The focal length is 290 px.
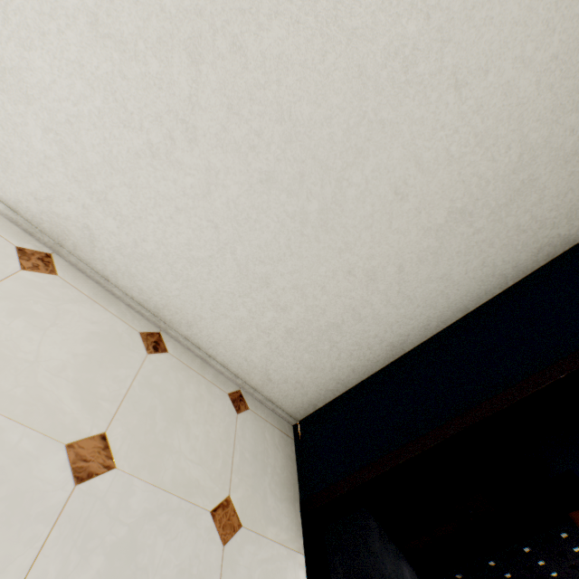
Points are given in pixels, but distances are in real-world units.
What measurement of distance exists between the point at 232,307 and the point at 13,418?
114 cm

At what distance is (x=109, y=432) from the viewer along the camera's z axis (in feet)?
4.24

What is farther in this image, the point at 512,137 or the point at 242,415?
the point at 242,415

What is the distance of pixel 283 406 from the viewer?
2.42m

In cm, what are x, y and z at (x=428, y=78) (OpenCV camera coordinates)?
(68, -104, 143)

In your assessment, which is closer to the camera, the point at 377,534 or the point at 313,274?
the point at 313,274

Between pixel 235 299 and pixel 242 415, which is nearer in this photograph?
pixel 235 299

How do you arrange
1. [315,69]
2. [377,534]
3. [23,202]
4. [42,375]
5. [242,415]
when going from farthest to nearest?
[377,534] → [242,415] → [23,202] → [315,69] → [42,375]

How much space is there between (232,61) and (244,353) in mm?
1718

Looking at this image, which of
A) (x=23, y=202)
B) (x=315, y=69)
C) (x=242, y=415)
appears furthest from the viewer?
(x=242, y=415)

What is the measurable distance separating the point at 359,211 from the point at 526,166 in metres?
0.97

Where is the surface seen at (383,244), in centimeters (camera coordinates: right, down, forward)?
(59, -28, 181)

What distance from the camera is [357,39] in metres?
1.34

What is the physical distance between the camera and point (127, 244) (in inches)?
66.7

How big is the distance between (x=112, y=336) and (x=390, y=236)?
68.2 inches

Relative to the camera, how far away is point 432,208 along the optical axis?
1731 millimetres

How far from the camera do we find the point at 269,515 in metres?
1.71

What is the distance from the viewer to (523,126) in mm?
1560

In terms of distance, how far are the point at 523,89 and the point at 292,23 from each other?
1.21m

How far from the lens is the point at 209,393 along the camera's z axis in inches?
76.7

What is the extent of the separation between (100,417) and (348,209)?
1.64 m

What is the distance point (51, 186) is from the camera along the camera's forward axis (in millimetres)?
1525

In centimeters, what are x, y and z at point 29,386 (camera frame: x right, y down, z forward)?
(-105, 39, 116)
